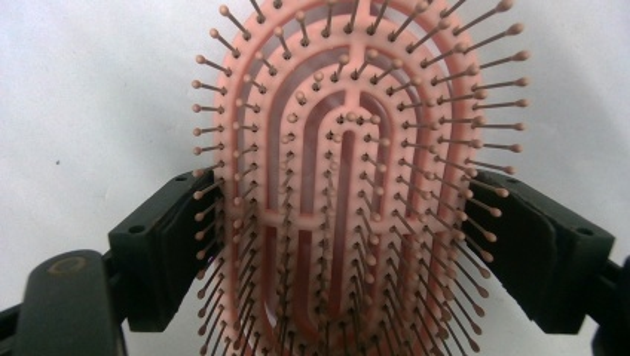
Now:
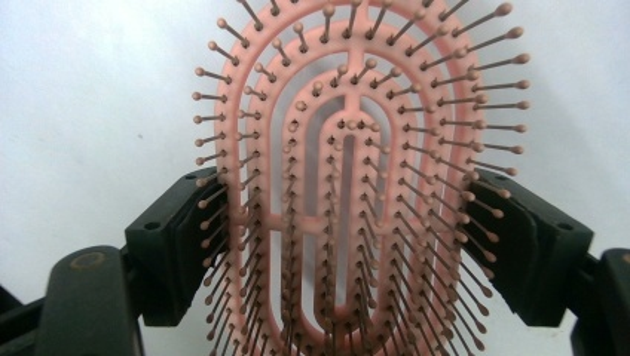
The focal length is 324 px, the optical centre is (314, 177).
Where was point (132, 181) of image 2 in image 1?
[55, 221]
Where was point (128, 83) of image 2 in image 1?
[42, 88]
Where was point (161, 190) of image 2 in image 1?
[95, 233]
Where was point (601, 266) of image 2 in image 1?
on the gripper
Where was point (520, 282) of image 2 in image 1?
on the gripper
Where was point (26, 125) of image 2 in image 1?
out of view
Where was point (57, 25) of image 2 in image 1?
out of view
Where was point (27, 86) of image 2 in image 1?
out of view
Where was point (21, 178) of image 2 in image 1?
out of view
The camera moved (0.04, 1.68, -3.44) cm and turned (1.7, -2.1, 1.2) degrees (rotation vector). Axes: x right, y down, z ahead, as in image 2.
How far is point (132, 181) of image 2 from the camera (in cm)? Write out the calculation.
Match in image 1: (55, 221)
Lens distortion: small
With the camera's turn undone = (55, 221) rotated by (-1.7, 2.1, -1.2) degrees = (74, 235)
Disparity in x = 74 − 132 = -58 px
Pixels from centre = 74 − 314 = -240 px
Depth = (focal length × move right − pixels from centre × move ahead) ÷ disparity = (324 × 0.04 − (-240) × (-3.44)) ÷ (-58) = (12.96 − 825.6) ÷ (-58) = -812.64 ÷ (-58) = 14.0 cm
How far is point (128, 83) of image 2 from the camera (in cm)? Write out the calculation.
Match in image 1: (42, 88)
Lens distortion: small
With the camera's turn undone = (42, 88) rotated by (-1.7, 2.1, -1.2) degrees = (62, 106)
Disparity in x = 62 − 128 = -66 px
Pixels from centre = 62 − 314 = -252 px
Depth = (focal length × move right − pixels from centre × move ahead) ÷ disparity = (324 × 0.04 − (-252) × (-3.44)) ÷ (-66) = (12.96 − 866.88) ÷ (-66) = -853.92 ÷ (-66) = 12.9 cm
